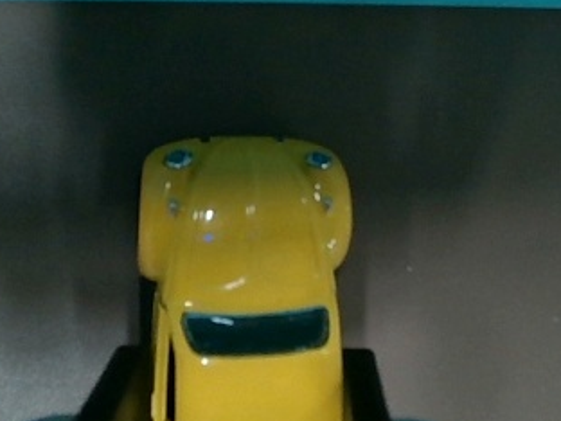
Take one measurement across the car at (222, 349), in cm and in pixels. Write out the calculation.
Real size ≈ 3.8 cm
Edge pixels: (154, 350), (341, 349)
Size in the image = sqrt((341 - 154)^2 + (350 - 349)^2) = 187 px
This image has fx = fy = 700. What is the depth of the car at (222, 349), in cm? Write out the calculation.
Depth = focal length * real size / size in the image = 700 * 3.8 / 187 = 14.2 cm
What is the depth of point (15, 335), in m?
0.163
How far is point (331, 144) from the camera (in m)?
0.177
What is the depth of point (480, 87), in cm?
18.5
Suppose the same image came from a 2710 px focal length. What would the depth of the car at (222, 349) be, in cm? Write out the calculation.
Depth = focal length * real size / size in the image = 2710 * 3.8 / 187 = 55.1 cm
